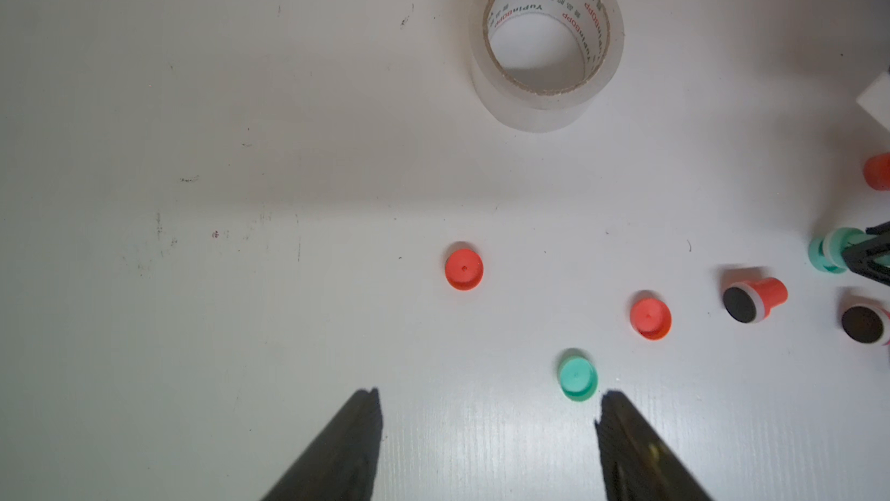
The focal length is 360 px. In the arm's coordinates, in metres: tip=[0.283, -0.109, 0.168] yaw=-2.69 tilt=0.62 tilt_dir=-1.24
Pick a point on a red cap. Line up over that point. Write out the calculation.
Red cap: pixel (464, 269)
Going straight down, the gripper lands at: (471, 317)
Gap right in the image: about -0.005 m
Gap up in the image: about 0.031 m
Image right, in the arm's axes = (cos(yaw), sin(yaw)) = (cos(-2.69), sin(-2.69)) = (-0.900, -0.436)
Image up, in the arm's axes = (-sin(yaw), cos(yaw)) = (0.436, -0.900)
Move = gap right * image right + gap up * image up = -0.005 * (-0.900, -0.436) + 0.031 * (0.436, -0.900) = (0.018, -0.026) m
Goal = tip + move = (0.283, -0.109) + (0.018, -0.026) = (0.301, -0.135) m
Length of the move = sqrt(0.018^2 + (-0.026)^2) = 0.032 m
Lined up before the move (within 0.02 m)? 0.032 >= 0.02, so no
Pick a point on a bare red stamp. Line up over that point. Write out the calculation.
Bare red stamp: pixel (753, 300)
Going straight down, the gripper lands at: (471, 317)
Gap right in the image: about 0.183 m
Gap up in the image: about 0.011 m
Image right, in the arm's axes = (cos(yaw), sin(yaw)) = (cos(-2.69), sin(-2.69)) = (-0.900, -0.436)
Image up, in the arm's axes = (-sin(yaw), cos(yaw)) = (0.436, -0.900)
Move = gap right * image right + gap up * image up = 0.183 * (-0.900, -0.436) + 0.011 * (0.436, -0.900) = (-0.160, -0.090) m
Goal = tip + move = (0.283, -0.109) + (-0.160, -0.090) = (0.123, -0.199) m
Length of the move = sqrt((-0.160)^2 + (-0.090)^2) = 0.184 m
Lined up before the move (within 0.02 m)? 0.184 >= 0.02, so no
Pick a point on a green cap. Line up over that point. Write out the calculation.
Green cap: pixel (577, 376)
Going straight down, the gripper lands at: (471, 317)
Gap right in the image: about 0.073 m
Gap up in the image: about -0.037 m
Image right, in the arm's axes = (cos(yaw), sin(yaw)) = (cos(-2.69), sin(-2.69)) = (-0.900, -0.436)
Image up, in the arm's axes = (-sin(yaw), cos(yaw)) = (0.436, -0.900)
Move = gap right * image right + gap up * image up = 0.073 * (-0.900, -0.436) + (-0.037) * (0.436, -0.900) = (-0.082, 0.001) m
Goal = tip + move = (0.283, -0.109) + (-0.082, 0.001) = (0.201, -0.108) m
Length of the move = sqrt((-0.082)^2 + 0.001^2) = 0.082 m
Lined up before the move (within 0.02 m)? 0.082 >= 0.02, so no
